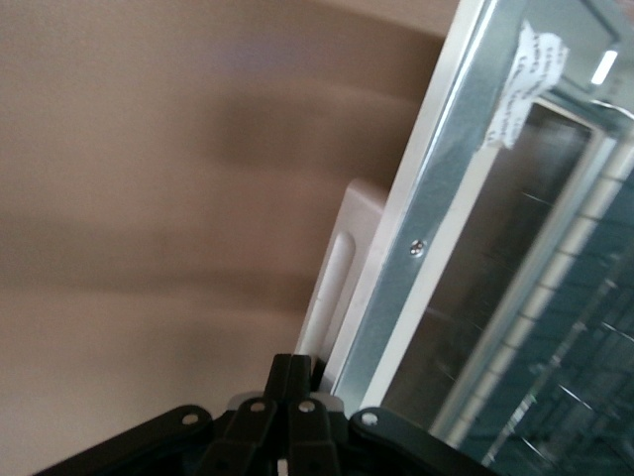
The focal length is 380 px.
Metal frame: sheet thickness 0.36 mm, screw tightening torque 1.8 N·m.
1. Tell me whether the spot at (430,95) is closer to the camera than the spot at (582,124).
Yes.
2. How far is the spot at (582,242) from where the picture was taken? Give it in cm. Digits only.
21.0
3. From where this photo was taken, how far away is the point located at (436,249)? Give it in cm. Digits only.
13.0
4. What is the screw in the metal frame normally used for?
A screw is normally used to fasten parts together.
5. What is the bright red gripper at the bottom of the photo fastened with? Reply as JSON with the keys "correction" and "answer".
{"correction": "The gripper is black, not bright red.", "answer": "Round metal fasteners are visible on it."}
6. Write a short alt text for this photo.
A tilted close-up of a white and metal framed unit with dark panels and wire racks, beside a plain brownish surface.
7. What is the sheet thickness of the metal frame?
The metal frame's sheet thickness is 0.36 mm.
